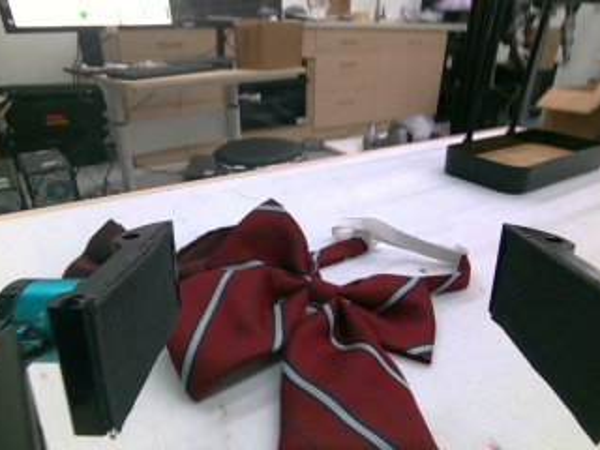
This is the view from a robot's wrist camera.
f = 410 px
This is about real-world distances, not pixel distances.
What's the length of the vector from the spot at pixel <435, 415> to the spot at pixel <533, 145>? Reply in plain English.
~500 mm
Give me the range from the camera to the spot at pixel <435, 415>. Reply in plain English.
Its depth is about 178 mm.
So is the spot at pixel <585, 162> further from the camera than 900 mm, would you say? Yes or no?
no
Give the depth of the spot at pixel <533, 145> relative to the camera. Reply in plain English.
About 559 mm.
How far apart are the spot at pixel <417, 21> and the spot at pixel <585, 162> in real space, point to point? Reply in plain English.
Straight line: 3245 mm.
